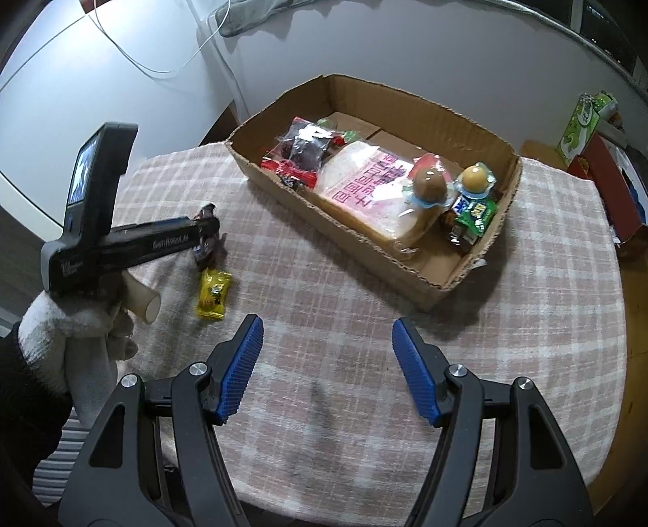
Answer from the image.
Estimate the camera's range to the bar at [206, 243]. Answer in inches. 9.2in
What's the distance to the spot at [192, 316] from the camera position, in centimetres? 21.7cm
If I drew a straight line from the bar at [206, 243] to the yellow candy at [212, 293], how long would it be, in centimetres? 5.3cm
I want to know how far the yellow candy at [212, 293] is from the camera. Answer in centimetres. 21.6cm
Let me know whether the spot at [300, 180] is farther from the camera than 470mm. no
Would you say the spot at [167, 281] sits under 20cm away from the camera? no
